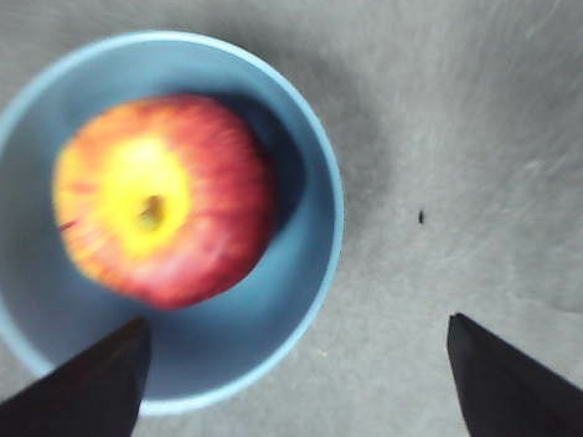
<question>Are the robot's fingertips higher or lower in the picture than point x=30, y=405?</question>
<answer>higher</answer>
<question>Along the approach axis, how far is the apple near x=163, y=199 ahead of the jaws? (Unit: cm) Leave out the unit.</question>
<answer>5.5</answer>
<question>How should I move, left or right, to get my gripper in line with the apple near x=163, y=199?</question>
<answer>left</answer>
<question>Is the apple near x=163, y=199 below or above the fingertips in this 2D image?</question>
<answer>above</answer>
